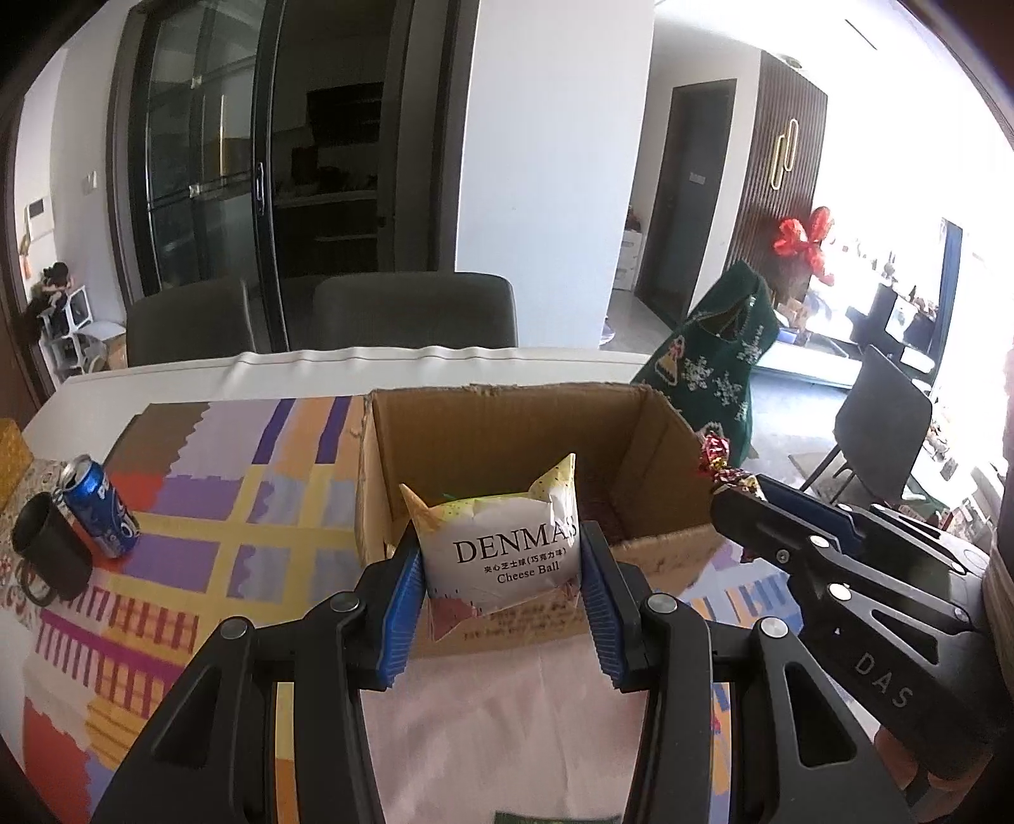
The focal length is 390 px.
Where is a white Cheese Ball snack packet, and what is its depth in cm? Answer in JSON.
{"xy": [494, 553], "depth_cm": 10.1}
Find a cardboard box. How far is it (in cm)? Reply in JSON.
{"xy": [469, 442], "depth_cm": 31.1}
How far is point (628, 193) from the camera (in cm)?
115.5
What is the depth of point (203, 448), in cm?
40.5
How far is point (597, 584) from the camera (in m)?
0.093
